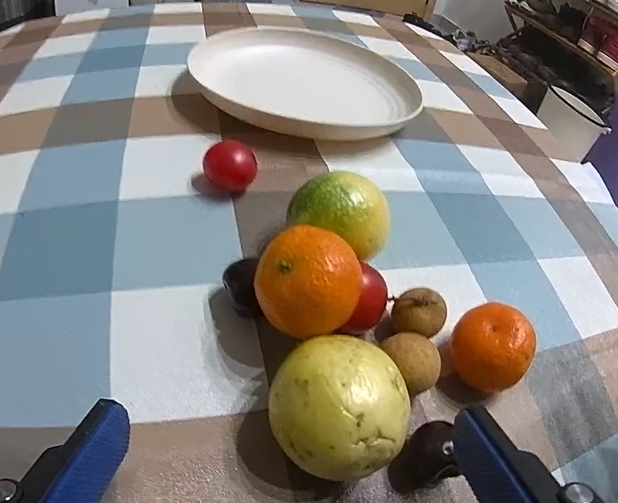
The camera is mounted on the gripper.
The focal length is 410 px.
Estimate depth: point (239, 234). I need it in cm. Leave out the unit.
21.6
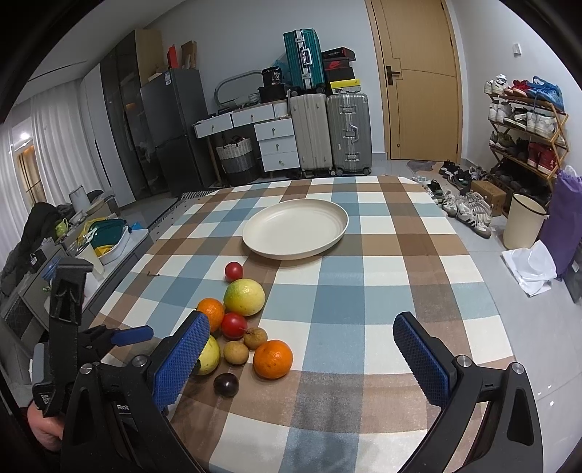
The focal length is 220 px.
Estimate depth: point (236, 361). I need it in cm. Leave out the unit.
21.3
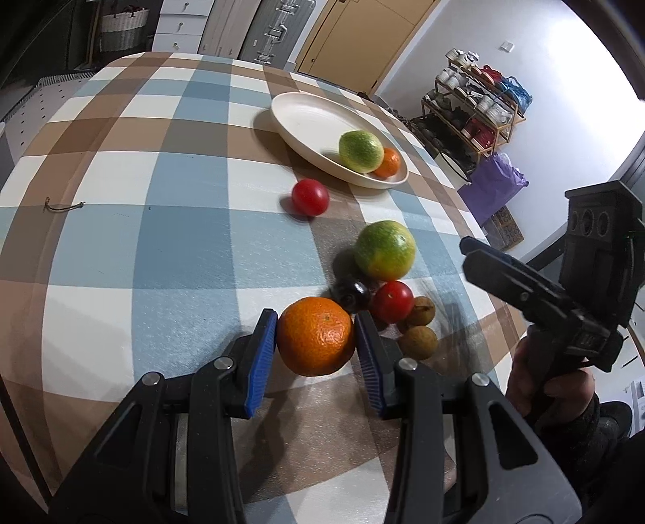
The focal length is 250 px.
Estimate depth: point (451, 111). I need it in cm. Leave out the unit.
135.6
